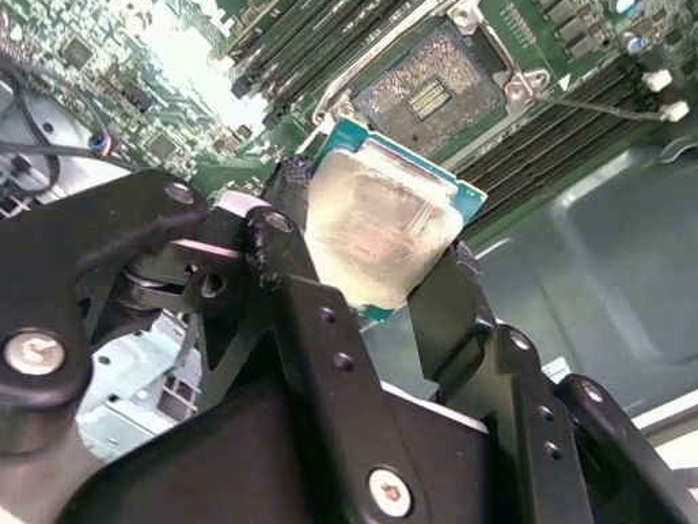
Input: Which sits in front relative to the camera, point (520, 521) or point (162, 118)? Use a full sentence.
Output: Weighing point (520, 521) against point (162, 118) for camera distance, the nearer is point (520, 521).
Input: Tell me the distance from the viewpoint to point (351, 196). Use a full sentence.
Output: The estimated depth of point (351, 196) from the camera is 0.139 m.
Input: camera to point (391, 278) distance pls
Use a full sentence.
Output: The camera sees point (391, 278) at a depth of 0.155 m.
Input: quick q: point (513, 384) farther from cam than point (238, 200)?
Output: no
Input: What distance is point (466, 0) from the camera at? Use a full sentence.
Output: The z-distance from the camera to point (466, 0) is 0.242 m.
